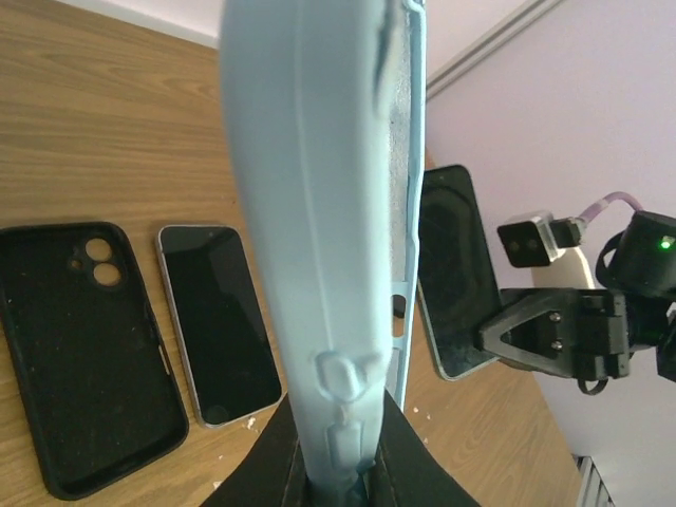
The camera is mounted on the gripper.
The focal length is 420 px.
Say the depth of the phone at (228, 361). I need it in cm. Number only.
29.6
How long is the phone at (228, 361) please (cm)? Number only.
14.7
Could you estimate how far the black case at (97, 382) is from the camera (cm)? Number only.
23.5
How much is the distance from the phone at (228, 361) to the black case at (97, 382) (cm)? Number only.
8.6
